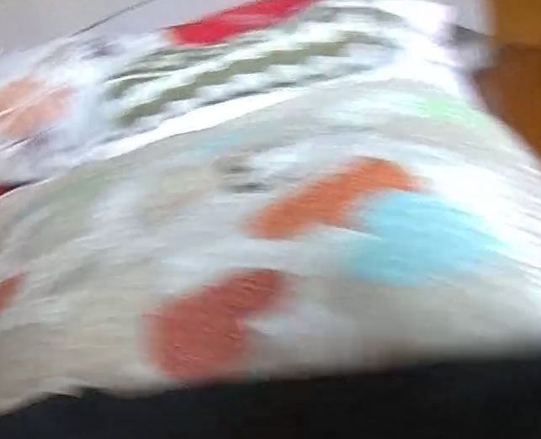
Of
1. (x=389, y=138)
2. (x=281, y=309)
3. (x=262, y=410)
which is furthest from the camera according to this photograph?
(x=389, y=138)

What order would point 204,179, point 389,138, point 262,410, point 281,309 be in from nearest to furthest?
1. point 262,410
2. point 281,309
3. point 389,138
4. point 204,179

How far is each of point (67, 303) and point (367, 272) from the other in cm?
23.8

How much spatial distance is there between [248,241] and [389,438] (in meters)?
0.194

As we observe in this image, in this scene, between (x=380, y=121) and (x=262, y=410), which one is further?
(x=380, y=121)

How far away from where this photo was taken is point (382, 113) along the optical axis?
487 millimetres

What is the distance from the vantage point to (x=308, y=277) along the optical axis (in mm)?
291

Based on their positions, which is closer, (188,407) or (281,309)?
(188,407)

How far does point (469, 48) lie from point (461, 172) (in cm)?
235.5

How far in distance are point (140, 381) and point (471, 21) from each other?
276.3 centimetres

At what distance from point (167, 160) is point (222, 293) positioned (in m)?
0.309

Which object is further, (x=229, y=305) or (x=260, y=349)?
(x=229, y=305)

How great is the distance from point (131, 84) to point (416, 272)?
1.938 feet

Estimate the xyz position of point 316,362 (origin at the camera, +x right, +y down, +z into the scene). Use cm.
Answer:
(2.2, 6.7, 23.6)

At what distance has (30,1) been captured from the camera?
2093 millimetres

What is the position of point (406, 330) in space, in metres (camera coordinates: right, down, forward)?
(0.064, 0.052, 0.236)

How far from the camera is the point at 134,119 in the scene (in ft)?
2.441

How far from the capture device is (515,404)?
6.42 inches

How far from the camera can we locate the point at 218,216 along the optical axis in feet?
1.314

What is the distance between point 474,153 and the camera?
40.9 cm

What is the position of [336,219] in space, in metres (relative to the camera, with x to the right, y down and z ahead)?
(0.041, -0.001, 0.329)

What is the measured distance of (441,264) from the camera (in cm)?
27.1

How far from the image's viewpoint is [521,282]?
0.833 feet
